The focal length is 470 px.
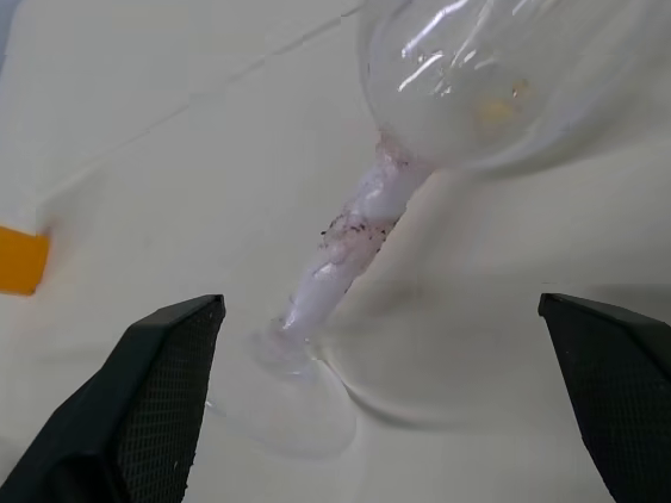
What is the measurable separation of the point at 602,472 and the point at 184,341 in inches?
2.91

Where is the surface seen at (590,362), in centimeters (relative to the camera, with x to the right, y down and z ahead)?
(4.5, 2.0, 8.2)

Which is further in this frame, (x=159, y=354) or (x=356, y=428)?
(x=356, y=428)

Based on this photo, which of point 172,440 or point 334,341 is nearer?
point 172,440

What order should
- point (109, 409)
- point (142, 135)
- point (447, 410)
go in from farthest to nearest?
point (142, 135) → point (447, 410) → point (109, 409)

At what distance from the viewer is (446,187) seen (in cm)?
16.4

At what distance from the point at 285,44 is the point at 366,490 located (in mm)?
219

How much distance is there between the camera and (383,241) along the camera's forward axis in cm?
14.6

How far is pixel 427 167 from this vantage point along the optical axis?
14.4 cm

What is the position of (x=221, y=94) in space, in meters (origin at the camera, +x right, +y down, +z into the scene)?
(-0.069, -0.095, 0.286)

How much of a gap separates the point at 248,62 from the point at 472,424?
0.231 metres

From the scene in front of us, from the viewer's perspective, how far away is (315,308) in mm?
156

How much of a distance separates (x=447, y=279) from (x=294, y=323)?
0.054m

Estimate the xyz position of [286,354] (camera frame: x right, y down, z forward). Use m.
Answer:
(-0.020, 0.043, 0.193)

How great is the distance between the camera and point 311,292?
6.08 inches

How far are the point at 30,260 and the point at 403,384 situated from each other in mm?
384

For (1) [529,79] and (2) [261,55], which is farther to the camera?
(2) [261,55]

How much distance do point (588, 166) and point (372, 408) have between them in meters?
0.104

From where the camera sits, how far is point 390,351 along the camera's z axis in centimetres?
16.4

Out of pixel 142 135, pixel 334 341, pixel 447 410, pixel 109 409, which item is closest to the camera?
pixel 109 409

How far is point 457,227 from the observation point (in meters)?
0.159

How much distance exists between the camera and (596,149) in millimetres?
135

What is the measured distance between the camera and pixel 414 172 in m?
0.142
